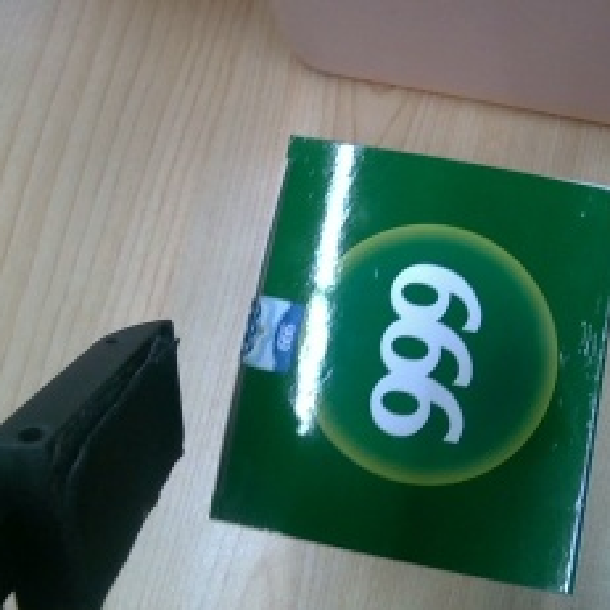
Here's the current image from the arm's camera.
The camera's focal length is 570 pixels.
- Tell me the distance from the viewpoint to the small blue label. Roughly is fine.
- 123 millimetres
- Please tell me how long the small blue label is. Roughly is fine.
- 16 millimetres
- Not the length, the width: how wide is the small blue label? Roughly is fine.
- 10 millimetres
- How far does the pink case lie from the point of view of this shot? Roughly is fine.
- 171 millimetres
